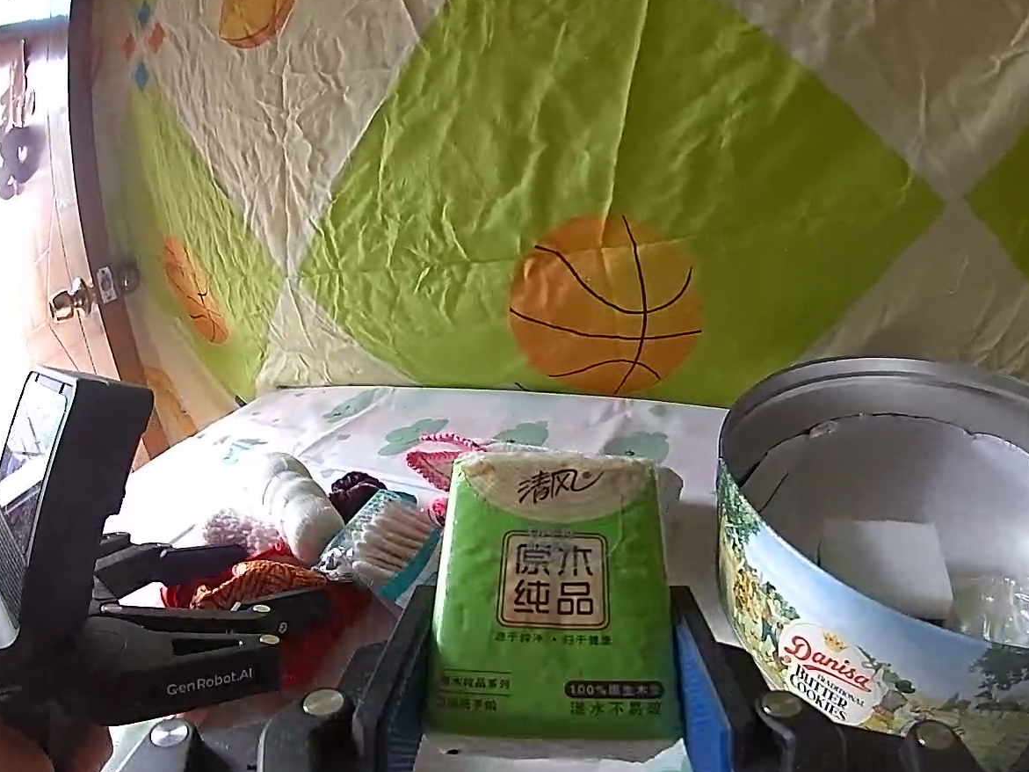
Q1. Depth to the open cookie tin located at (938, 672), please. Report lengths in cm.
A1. 11.9 centimeters

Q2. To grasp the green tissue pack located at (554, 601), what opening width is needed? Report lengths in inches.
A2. 1.8 inches

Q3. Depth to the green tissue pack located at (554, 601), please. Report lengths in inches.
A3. 4.1 inches

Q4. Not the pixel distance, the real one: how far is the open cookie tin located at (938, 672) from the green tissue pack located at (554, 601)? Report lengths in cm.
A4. 12.0 centimeters

